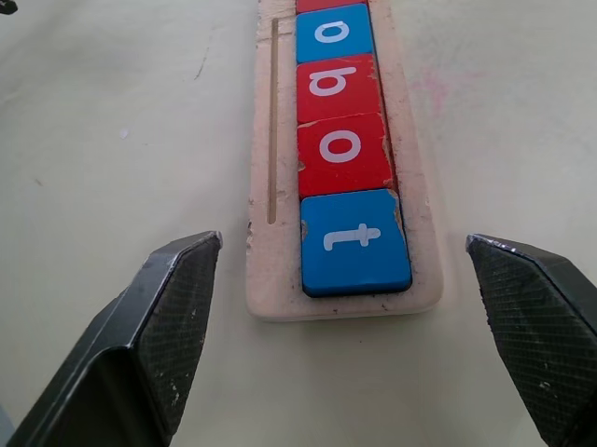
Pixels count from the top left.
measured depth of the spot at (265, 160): 123 mm.
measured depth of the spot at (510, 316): 80 mm.
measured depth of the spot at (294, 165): 120 mm.
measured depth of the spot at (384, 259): 97 mm.
